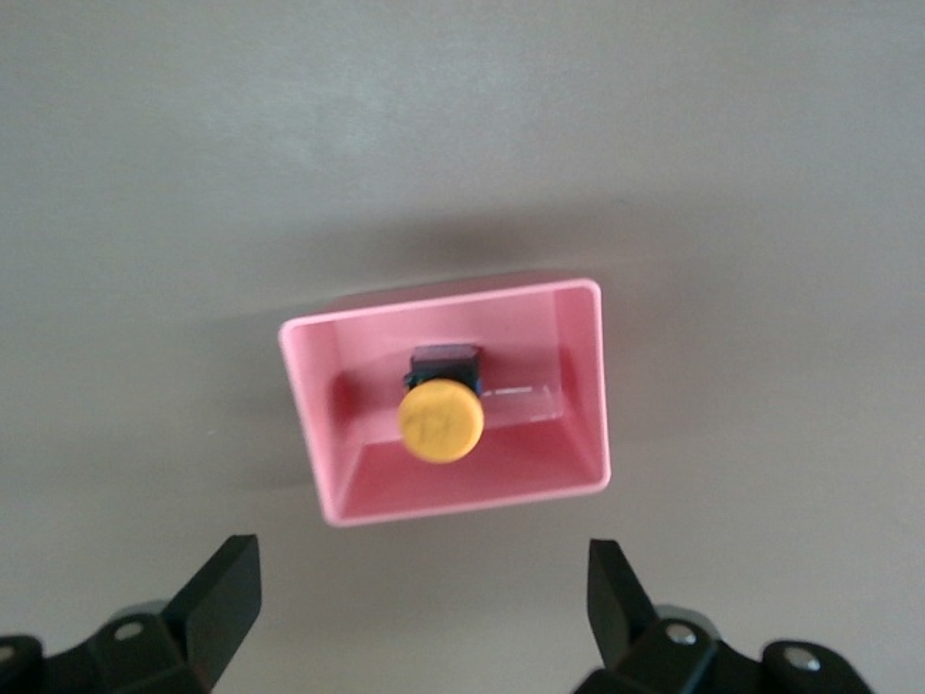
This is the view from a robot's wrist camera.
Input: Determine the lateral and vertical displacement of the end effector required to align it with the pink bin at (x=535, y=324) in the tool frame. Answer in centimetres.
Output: It's 5.3 cm right and 5.5 cm up in the gripper's frame.
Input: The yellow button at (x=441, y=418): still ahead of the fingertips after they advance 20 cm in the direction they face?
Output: no
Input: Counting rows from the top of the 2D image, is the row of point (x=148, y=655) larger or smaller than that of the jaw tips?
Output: The row number is larger for point (x=148, y=655).
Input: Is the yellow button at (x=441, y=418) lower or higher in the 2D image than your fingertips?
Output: The yellow button at (x=441, y=418) is higher in the 2D image.
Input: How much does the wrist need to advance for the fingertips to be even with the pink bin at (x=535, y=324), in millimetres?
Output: Around 168 mm forward.
